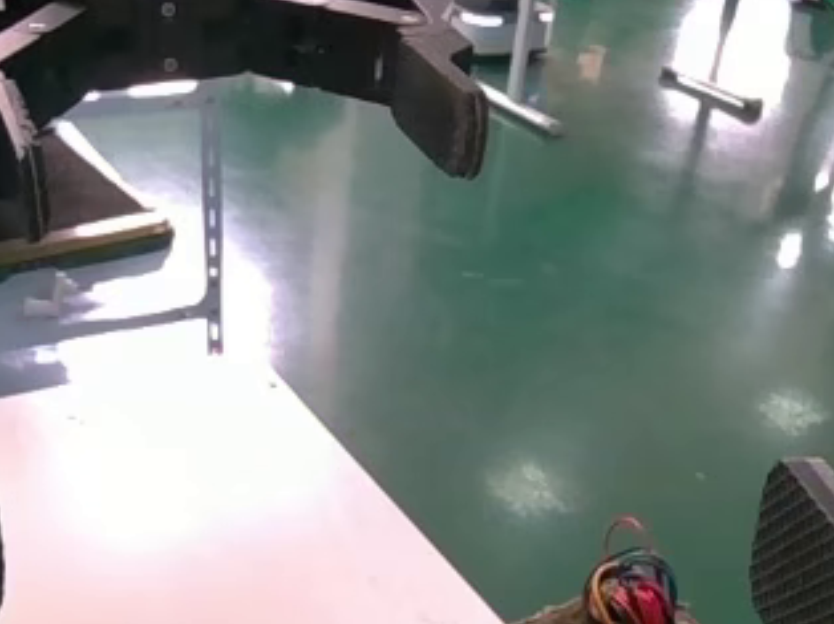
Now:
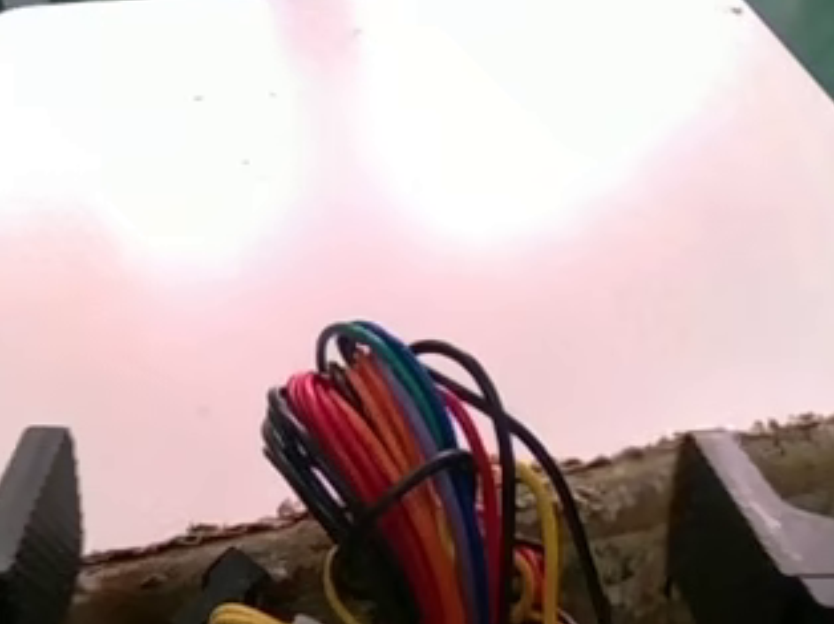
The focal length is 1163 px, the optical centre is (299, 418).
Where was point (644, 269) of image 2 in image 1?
[212, 611]
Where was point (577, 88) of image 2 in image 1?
[154, 470]
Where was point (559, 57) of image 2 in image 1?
[139, 445]
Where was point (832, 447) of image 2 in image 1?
out of view
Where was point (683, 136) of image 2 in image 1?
[236, 497]
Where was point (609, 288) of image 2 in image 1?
out of view
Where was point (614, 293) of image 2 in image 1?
out of view
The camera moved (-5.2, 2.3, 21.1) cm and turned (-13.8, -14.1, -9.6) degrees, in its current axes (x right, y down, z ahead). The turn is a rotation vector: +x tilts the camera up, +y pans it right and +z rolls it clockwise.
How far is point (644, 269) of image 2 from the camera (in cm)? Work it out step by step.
In image 1: (212, 611)
Lens distortion: small
Without the rotation = (212, 611) rotated by (13.8, 14.1, 9.6) degrees = (492, 336)
Shift in x = 492 - 644 = -152 px
Pixels from centre = 492 - 299 = 193 px
Depth = (focal length * move right - pixels from centre * move ahead) / shift = (1163 * (-5.2) - 193 * 21.1) / (-152) = (-6047.6 - 4072.3) / (-152) = -10119.9 / (-152) = 66.6 cm
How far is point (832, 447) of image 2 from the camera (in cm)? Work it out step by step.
In image 1: out of view, so can't triangulate
Estimated depth: about 20.8 cm
